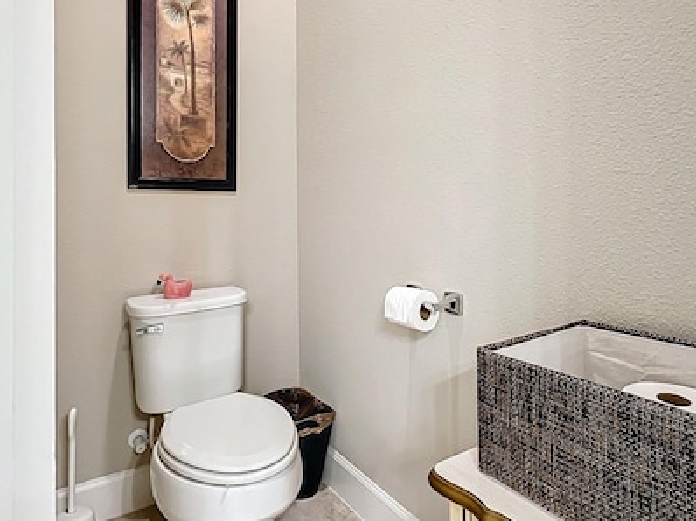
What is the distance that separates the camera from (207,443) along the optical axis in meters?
1.38

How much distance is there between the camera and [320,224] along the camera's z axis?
1.91 m

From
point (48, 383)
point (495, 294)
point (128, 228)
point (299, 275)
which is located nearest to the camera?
point (48, 383)

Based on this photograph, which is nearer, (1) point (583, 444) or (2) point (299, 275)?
(1) point (583, 444)

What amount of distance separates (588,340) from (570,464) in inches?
12.8

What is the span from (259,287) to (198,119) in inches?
26.9

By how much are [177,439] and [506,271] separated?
959mm

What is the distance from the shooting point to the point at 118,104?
5.62 feet

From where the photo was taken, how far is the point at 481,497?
0.80 meters

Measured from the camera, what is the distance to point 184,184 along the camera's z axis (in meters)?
1.84

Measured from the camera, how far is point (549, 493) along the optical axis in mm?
744

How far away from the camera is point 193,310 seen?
5.67ft

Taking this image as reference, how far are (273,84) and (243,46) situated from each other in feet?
0.59

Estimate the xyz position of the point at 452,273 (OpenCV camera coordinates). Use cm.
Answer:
(28, 3, 132)

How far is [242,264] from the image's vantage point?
198cm

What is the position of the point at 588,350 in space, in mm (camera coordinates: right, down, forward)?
(472, 173, 961)

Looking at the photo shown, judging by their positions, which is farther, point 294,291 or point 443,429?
point 294,291

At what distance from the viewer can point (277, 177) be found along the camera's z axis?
202 centimetres

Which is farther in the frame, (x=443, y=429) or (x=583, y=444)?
(x=443, y=429)

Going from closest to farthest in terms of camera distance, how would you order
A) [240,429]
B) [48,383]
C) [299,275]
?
[48,383]
[240,429]
[299,275]

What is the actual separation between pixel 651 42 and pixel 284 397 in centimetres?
171

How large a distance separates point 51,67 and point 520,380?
2.39 ft

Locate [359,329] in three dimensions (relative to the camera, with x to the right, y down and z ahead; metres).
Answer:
(0.05, 0.23, 1.72)
